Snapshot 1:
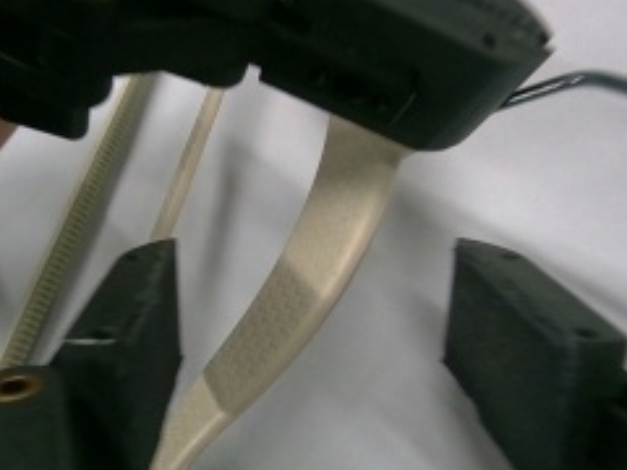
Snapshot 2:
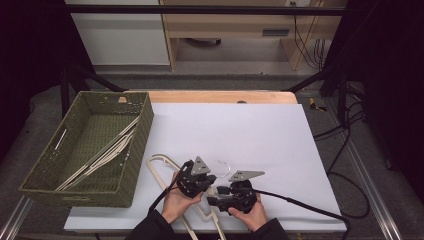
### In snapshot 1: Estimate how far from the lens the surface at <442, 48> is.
Somewhere near 6.9 centimeters.

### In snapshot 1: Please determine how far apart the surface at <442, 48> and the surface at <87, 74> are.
Somewhere around 4.1 centimeters.

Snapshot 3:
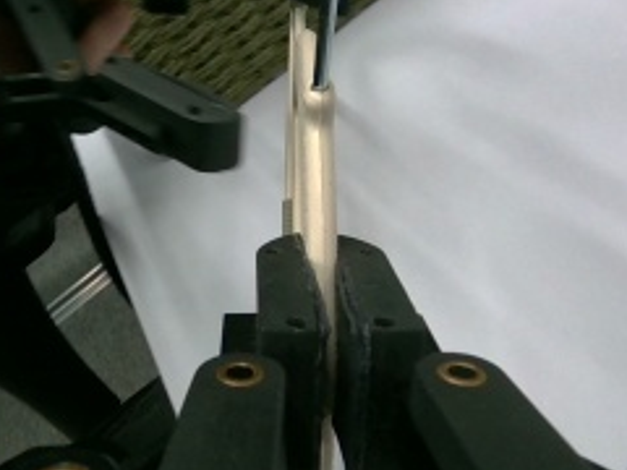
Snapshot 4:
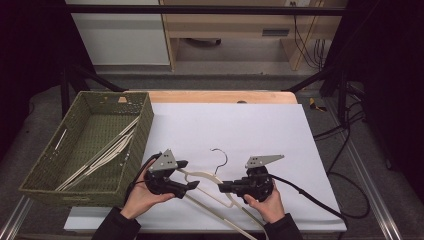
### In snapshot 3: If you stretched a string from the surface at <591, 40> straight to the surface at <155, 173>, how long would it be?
My estimate is 25.6 centimeters.

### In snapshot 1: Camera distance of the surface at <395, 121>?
About 7.8 centimeters from the camera.

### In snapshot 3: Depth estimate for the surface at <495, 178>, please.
Maybe 25.1 centimeters.

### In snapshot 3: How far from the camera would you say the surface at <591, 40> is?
Its depth is about 27.7 centimeters.

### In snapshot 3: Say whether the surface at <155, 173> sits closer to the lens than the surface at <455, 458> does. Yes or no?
no

